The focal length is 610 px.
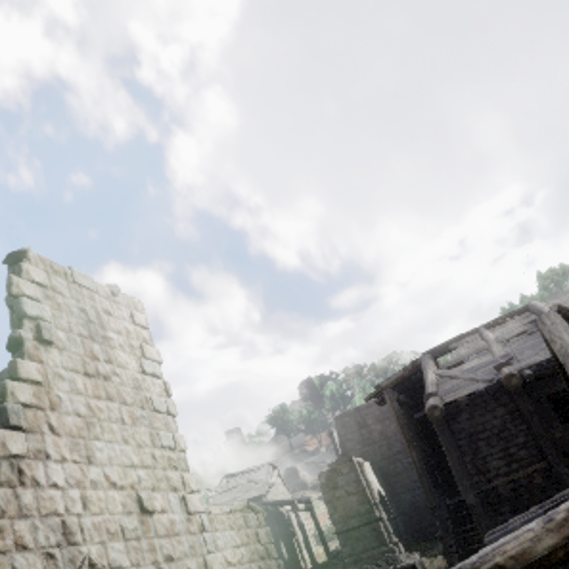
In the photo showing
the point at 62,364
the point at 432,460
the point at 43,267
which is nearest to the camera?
the point at 62,364

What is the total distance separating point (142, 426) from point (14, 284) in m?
3.81

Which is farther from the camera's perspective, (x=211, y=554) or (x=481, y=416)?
(x=481, y=416)

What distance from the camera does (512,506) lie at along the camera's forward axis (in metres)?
20.2

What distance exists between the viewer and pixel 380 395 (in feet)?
96.2

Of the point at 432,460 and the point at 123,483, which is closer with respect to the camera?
the point at 123,483

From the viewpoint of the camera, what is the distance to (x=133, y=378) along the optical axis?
1223 cm

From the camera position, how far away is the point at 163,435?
1220cm

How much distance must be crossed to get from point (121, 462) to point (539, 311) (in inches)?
744

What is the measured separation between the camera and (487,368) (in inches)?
879

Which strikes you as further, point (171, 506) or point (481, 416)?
point (481, 416)

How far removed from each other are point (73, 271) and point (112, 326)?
142 centimetres

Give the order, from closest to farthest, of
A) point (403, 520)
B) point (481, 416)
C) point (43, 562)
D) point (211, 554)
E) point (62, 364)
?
point (43, 562) → point (62, 364) → point (211, 554) → point (481, 416) → point (403, 520)

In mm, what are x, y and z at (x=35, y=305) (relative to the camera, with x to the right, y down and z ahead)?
(-4368, 398, 10094)

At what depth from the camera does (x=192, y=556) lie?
11.2 meters

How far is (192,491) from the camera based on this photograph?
1223cm

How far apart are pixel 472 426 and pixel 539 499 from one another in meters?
2.78

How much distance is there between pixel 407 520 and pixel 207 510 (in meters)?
31.8

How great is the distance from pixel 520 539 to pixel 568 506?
21.4 inches

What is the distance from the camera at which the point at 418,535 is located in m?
42.6

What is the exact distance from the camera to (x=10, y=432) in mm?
8147

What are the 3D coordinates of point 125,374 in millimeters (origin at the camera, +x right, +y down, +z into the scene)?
(-3275, 1863, 12013)

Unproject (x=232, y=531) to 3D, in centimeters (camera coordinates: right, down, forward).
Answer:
(-143, 640, 1560)
